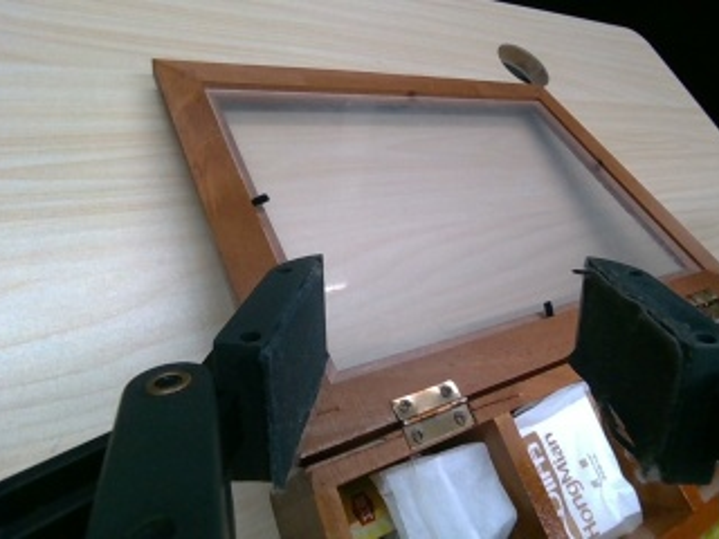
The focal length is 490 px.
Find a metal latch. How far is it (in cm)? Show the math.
Pixel: (432, 409)
Edge pixels: (423, 388), (443, 438)
Apparent size = √((443 − 423)² + (438 − 388)²) = 54 px
True size ≈ 1.6 cm
Depth = focal length × true size / apparent size = 490 × 1.6 / 54 = 14.5 cm
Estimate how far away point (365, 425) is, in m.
0.141
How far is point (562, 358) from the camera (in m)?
0.185
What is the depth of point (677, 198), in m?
0.394
